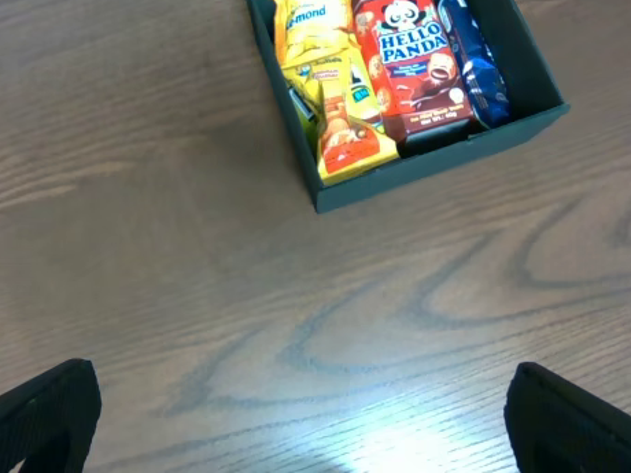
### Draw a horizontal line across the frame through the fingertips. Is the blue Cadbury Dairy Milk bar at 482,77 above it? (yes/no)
Yes

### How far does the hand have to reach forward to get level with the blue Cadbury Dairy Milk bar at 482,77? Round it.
0.33 metres

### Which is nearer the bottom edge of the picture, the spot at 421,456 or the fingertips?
The spot at 421,456

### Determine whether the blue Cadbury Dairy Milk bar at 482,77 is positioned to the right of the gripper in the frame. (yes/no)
Yes

